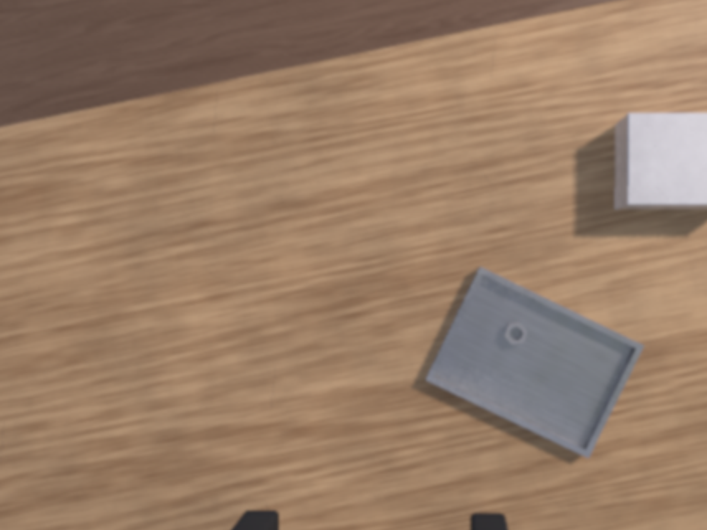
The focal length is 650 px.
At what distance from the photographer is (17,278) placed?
456 millimetres

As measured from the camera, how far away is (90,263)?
448 millimetres

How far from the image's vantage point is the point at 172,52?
115.3 centimetres

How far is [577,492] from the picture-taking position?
39.8cm

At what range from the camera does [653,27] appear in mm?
391

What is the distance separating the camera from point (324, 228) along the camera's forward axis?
0.424 m

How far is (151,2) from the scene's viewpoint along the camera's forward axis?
1.158 m

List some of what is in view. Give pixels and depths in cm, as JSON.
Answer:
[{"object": "tray", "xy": [537, 372], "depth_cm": 39.9}, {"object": "nut", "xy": [516, 340], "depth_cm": 39.5}, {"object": "block", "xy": [681, 160], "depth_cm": 35.8}]

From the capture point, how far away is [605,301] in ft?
1.297
